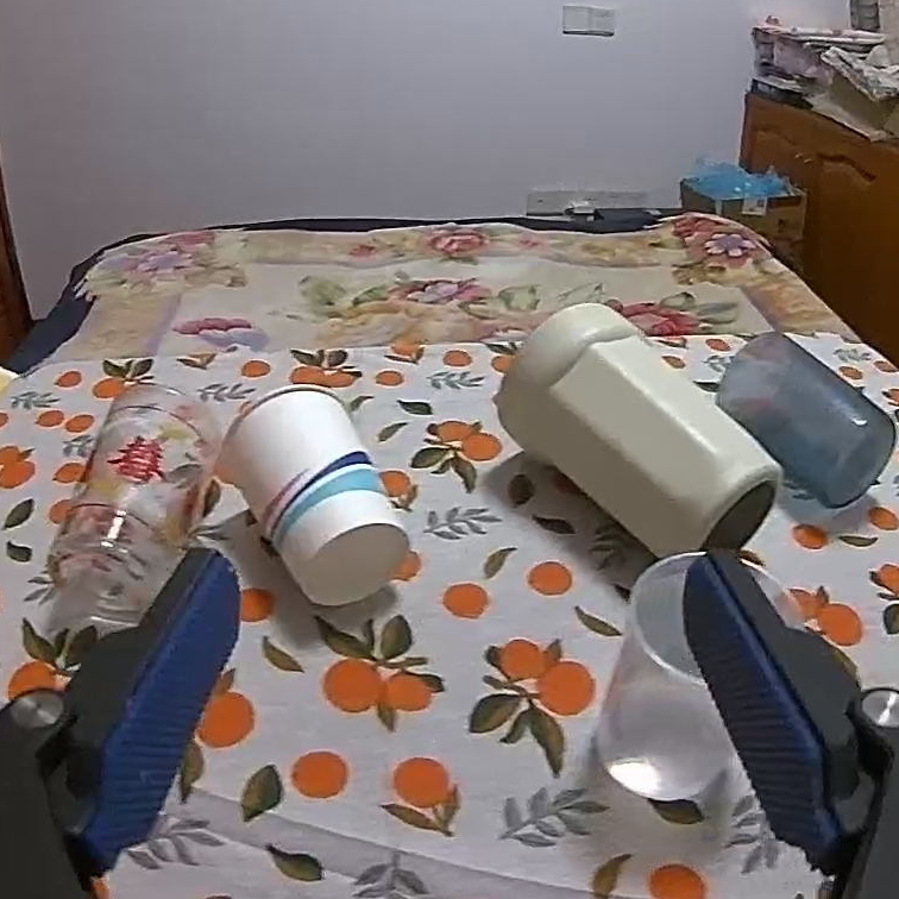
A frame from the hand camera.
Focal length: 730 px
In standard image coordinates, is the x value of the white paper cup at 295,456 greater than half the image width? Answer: No
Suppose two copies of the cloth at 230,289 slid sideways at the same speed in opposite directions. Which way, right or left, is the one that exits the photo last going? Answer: Right
